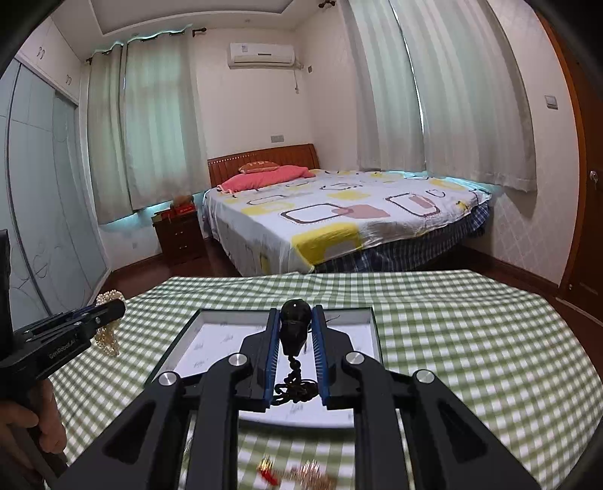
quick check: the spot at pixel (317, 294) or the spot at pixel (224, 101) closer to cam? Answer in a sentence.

The closer one is the spot at pixel (317, 294).

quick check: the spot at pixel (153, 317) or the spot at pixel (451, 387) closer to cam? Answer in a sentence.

The closer one is the spot at pixel (451, 387).

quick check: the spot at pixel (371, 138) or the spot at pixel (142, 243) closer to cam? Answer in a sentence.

The closer one is the spot at pixel (371, 138).

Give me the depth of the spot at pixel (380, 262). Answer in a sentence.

I'd say 71.6 cm.

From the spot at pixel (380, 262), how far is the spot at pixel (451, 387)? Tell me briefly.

Just about 52.7 cm.

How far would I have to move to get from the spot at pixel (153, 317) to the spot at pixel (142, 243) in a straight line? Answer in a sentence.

My estimate is 219.5 cm.

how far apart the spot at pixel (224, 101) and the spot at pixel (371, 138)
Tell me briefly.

About 167.9 cm, straight-line.

